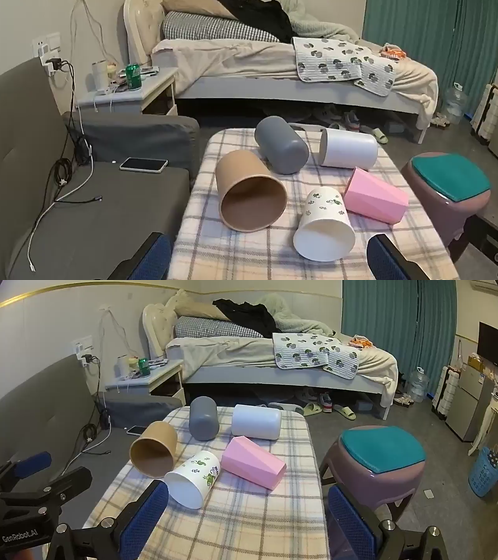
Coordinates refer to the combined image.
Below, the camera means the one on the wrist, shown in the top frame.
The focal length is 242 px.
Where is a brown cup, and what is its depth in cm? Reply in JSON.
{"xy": [249, 191], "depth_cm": 37.5}
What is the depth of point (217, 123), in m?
1.682
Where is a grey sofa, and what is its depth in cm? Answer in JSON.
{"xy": [81, 209], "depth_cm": 54.7}
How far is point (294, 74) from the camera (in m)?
1.373
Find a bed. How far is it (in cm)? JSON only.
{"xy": [284, 64], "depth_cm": 135.4}
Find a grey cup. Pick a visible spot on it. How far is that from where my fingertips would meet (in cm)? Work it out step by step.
Where the fingertips would meet: pixel (266, 230), depth ~ 13.1 cm
Grey cup: pixel (281, 144), depth ~ 39.8 cm
Ahead = object depth - fingertip depth = 39.8 - 13.1 = 26.7 cm
Right of the fingertips ~ 2.3 cm
Down from the fingertips ~ -7.3 cm
Straight-line distance = sqrt(ahead**2 + right**2 + down**2) = sqrt(26.7**2 + 2.3**2 + (-7.3)**2) = 27.8 cm
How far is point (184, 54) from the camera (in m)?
1.281
